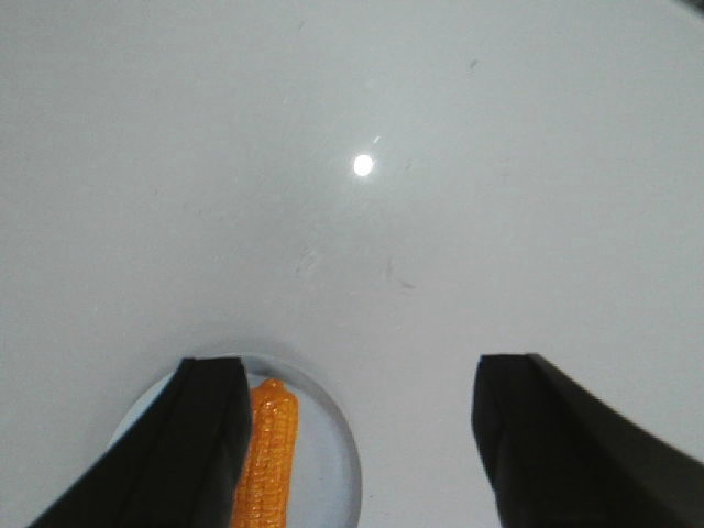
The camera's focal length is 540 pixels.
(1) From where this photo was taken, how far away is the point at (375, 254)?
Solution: 447 millimeters
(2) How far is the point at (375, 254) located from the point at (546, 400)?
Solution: 351 millimeters
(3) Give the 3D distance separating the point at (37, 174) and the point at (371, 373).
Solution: 314 millimeters
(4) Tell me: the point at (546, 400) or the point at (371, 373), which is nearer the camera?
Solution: the point at (546, 400)
